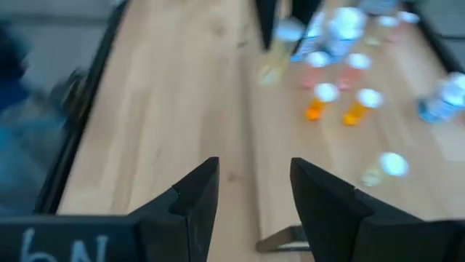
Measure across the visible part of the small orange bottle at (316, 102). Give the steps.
Physical size ≈ 6.4 cm
Opposite edges: (305, 116), (333, 84)
Size in the image = √((333 − 305)² + (116 − 84)²) = 43 px
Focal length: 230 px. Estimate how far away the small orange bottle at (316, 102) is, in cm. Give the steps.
Depth = focal length × physical size / size in the image = 230 × 6.4 / 43 = 34.2 cm
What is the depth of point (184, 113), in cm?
41.1
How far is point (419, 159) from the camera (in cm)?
40.0
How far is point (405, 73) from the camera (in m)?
0.50
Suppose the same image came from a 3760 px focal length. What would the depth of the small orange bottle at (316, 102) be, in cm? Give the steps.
Depth = focal length × physical size / size in the image = 3760 × 6.4 / 43 = 559.6 cm
